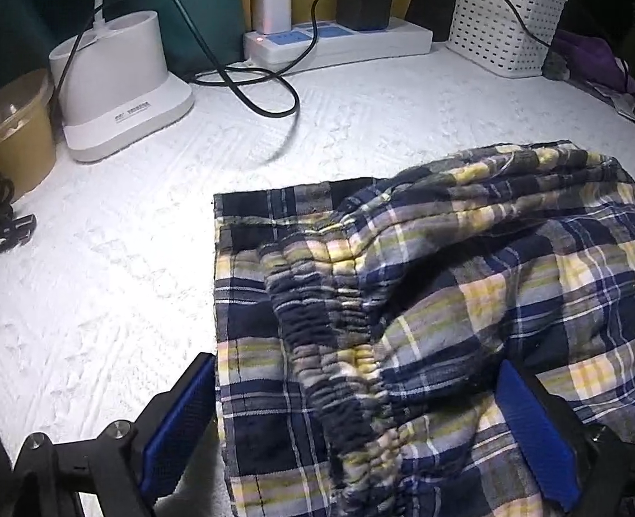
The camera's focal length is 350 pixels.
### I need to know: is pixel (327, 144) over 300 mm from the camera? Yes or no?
no

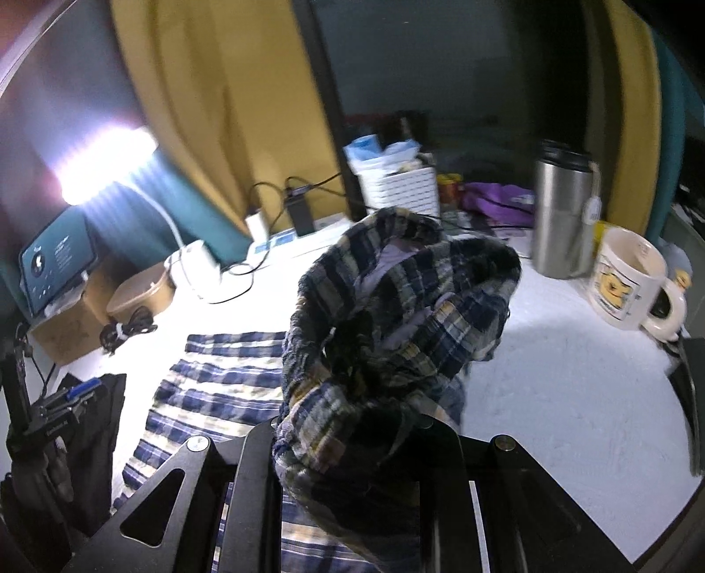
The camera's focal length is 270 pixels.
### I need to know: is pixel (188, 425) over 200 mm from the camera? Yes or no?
yes

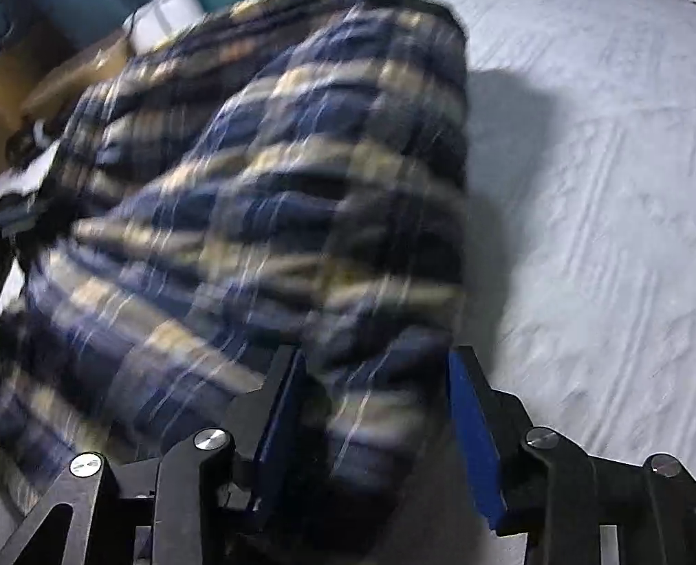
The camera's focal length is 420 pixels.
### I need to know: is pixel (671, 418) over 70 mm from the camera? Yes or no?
yes

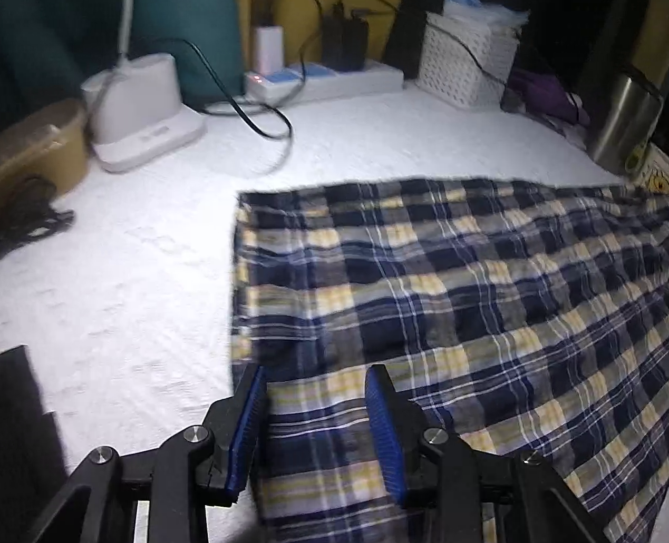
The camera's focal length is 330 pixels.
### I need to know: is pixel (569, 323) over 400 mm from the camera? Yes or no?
no

